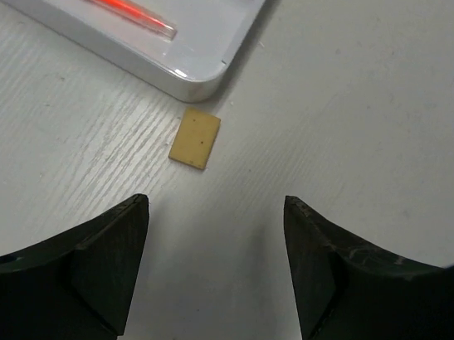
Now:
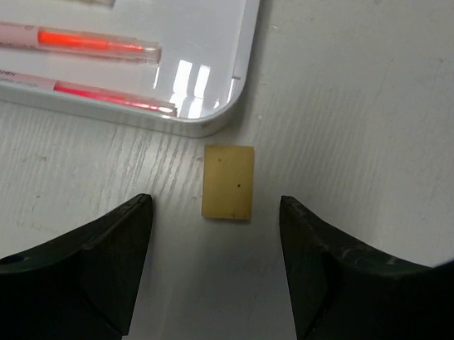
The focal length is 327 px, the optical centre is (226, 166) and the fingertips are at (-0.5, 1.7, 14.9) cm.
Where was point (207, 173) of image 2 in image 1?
[181, 129]
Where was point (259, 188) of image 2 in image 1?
[217, 150]
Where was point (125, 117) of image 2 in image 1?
[136, 66]
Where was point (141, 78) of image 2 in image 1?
[155, 45]
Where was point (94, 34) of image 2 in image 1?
[132, 3]
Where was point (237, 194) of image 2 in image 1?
[199, 148]
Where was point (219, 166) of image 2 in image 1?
[192, 124]
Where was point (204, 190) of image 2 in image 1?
[175, 140]
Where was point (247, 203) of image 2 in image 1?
[205, 157]
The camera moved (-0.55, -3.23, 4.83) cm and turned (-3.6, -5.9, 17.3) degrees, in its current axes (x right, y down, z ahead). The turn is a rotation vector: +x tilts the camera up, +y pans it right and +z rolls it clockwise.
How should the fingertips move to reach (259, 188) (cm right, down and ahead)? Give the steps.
In image 1: (217, 150)
Lens distortion: small
Corrected for the turn = (217, 150) rotated by (3.6, 5.9, -17.3) degrees = (243, 128)
Disparity in y = 128 - 188 = -60 px
Pixels from centre = 128 - 166 = -38 px
Depth = (focal length × move down - pixels from centre × move ahead) / disparity = (327 × (-3.23) - (-38) × 4.83) / (-60) = (-1056.21 - (-183.54)) / (-60) = -872.67 / (-60) = 14.5 cm
Right of the camera = (x - centre x) × depth / focal length = (259 - 226) × 14.5 / 327 = 1.5 cm
Down from the camera = (y - centre y) × depth / focal length = (188 - 166) × 14.5 / 327 = 1.0 cm
Offset = (right, down, depth) - fingertips = (1.5, 1.0, 14.5) - (-0.5, 1.7, 14.9) = (2.0, -0.7, -0.4) cm
Between the fingers? maybe
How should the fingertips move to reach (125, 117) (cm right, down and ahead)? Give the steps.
In image 1: (136, 66)
Lens distortion: small
Corrected for the turn = (136, 66) rotated by (3.6, 5.9, -17.3) degrees = (141, 73)
Disparity in y = 73 - 117 = -44 px
Pixels from centre = 73 - 166 = -93 px
Depth = (focal length × move down - pixels from centre × move ahead) / disparity = (327 × (-3.23) - (-93) × 4.83) / (-44) = (-1056.21 - (-449.19)) / (-44) = -607.02 / (-44) = 13.8 cm
Right of the camera = (x - centre x) × depth / focal length = (125 - 226) × 13.8 / 327 = -4.3 cm
Down from the camera = (y - centre y) × depth / focal length = (117 - 166) × 13.8 / 327 = -2.1 cm
Offset = (right, down, depth) - fingertips = (-4.3, -2.1, 13.8) - (-0.5, 1.7, 14.9) = (-3.8, -3.8, -1.1) cm
Between the fingers? no
